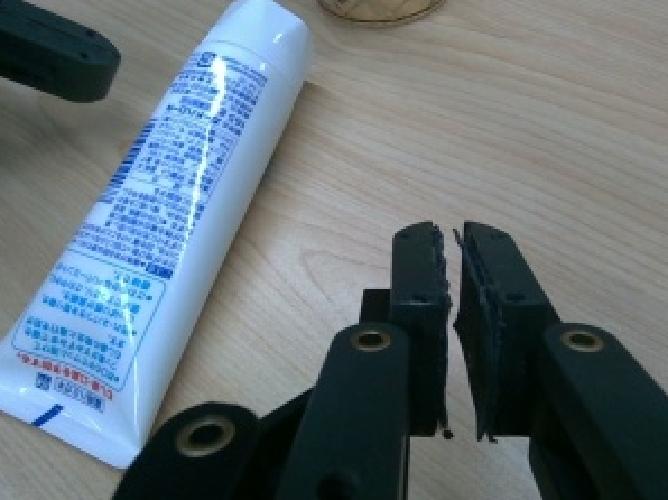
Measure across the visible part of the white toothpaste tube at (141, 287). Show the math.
Physical size ≈ 14.9 cm
Edge pixels: (45, 429), (311, 40)
Size in the image = √((311 - 45)² + (429 - 40)²) = 471 px
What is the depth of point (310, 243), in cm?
16.6
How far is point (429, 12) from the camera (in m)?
0.22
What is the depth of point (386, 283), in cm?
15.6
